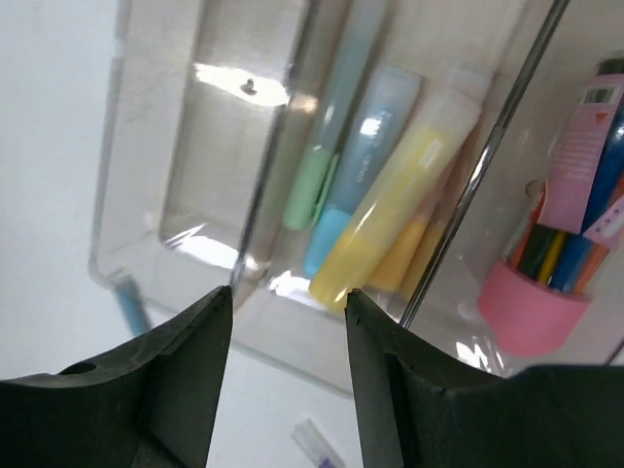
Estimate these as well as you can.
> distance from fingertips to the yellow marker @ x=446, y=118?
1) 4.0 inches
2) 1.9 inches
1
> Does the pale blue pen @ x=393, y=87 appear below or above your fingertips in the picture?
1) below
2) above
2
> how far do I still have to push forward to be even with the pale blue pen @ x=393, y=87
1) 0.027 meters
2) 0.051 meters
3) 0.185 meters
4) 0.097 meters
4
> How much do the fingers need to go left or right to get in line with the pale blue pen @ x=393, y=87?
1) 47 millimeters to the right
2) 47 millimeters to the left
1
